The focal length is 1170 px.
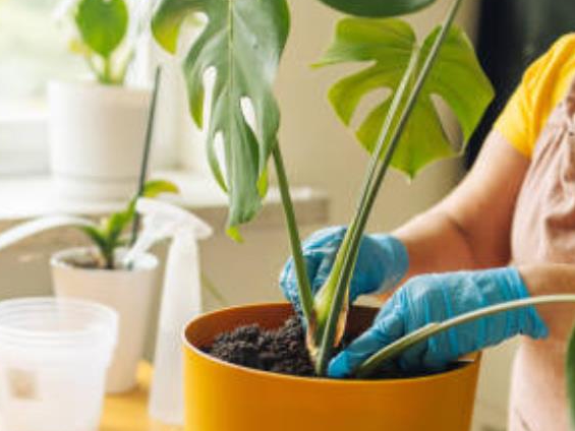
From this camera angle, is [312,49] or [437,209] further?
[312,49]

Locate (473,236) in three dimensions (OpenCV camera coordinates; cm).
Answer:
(23, 3, 146)

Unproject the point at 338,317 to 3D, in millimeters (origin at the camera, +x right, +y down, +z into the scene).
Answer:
(37, 75, 856)

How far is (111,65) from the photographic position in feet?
6.10

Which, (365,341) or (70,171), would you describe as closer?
(365,341)

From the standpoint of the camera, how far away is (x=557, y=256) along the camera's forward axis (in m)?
1.33

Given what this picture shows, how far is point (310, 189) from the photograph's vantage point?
2020 millimetres

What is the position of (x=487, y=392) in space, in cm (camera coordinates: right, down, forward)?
(36, 32, 210)

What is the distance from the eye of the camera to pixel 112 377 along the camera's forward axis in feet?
4.98

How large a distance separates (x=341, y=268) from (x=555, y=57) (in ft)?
2.31

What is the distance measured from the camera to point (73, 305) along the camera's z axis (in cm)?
141

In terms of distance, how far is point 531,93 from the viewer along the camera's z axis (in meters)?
1.45

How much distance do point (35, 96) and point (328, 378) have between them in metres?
1.44

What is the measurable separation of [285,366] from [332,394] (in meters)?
0.09

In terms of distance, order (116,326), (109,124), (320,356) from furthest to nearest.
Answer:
(109,124), (116,326), (320,356)

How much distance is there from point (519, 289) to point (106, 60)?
1.00 meters

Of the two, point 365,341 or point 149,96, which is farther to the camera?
point 149,96

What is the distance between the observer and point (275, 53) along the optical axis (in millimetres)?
714

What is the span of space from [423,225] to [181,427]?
39 centimetres

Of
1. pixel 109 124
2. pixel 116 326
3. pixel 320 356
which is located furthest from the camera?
pixel 109 124

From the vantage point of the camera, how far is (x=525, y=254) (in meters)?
1.40

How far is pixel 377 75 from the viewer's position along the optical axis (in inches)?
41.3

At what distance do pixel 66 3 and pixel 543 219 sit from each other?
0.80 m
